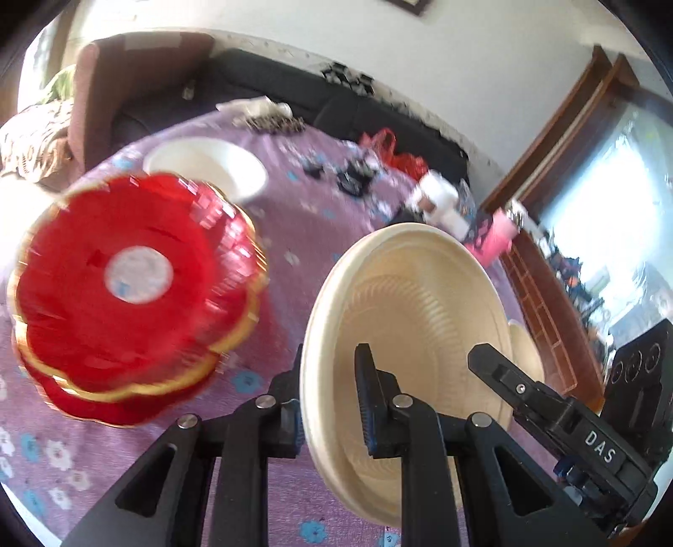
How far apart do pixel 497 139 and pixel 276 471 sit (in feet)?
7.014

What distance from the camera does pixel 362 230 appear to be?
402 mm

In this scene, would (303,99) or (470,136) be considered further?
(470,136)

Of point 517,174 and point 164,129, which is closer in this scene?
point 164,129

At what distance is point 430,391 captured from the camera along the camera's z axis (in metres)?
0.151

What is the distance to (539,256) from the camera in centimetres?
97.7

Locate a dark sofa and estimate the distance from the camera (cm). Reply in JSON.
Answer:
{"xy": [358, 113], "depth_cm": 123.7}

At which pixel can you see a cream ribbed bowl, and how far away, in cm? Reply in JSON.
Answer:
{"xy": [420, 303], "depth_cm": 15.1}

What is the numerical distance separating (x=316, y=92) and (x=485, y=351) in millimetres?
1544

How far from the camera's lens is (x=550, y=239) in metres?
0.968

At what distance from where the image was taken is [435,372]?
6.11 inches

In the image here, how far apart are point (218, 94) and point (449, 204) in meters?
1.451

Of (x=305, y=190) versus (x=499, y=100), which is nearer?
(x=305, y=190)

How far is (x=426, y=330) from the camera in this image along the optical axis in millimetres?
156

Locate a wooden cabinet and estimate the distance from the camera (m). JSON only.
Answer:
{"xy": [547, 303], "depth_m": 0.856}

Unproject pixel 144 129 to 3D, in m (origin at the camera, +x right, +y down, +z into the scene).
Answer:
(-0.874, -0.710, 0.785)

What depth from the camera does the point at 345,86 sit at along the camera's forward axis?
3.985 ft

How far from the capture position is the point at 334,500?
0.153 m

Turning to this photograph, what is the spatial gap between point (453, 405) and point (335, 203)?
14.27 inches

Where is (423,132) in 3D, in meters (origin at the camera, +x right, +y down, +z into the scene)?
(0.538, -0.918, 1.314)

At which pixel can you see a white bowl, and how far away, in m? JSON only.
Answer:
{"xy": [210, 164], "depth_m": 0.299}
